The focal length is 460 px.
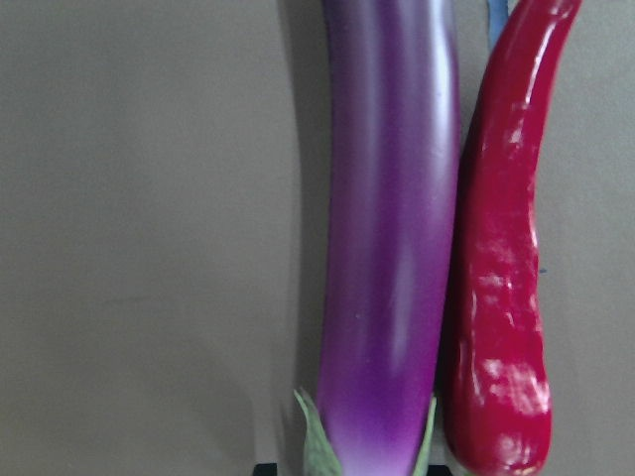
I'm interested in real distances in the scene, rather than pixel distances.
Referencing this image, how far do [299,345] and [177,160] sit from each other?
0.082m

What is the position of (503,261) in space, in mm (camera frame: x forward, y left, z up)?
(148, -60, -7)

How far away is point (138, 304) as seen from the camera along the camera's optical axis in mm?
168

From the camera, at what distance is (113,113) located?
169 millimetres

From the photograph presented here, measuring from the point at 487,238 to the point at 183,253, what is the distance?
0.107 metres

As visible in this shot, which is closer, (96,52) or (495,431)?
(495,431)

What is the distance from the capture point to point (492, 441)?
0.141 meters

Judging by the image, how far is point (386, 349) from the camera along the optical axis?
0.457 feet

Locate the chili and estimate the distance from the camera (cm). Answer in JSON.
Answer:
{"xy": [500, 298], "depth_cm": 14.7}

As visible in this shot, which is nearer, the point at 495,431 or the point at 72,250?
the point at 495,431

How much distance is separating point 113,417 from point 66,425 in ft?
0.055

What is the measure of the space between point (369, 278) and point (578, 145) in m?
0.109

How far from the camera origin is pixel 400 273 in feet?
0.455

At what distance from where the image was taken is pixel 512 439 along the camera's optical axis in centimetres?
14.1

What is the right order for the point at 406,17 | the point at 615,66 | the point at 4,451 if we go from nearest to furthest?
the point at 406,17
the point at 4,451
the point at 615,66

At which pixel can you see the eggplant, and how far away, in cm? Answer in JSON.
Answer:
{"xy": [387, 247], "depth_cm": 13.9}

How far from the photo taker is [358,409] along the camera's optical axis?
14.2 centimetres

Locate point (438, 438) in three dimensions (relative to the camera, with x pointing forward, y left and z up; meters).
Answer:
(0.163, -0.043, -0.070)

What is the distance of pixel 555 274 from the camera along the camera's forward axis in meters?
0.180
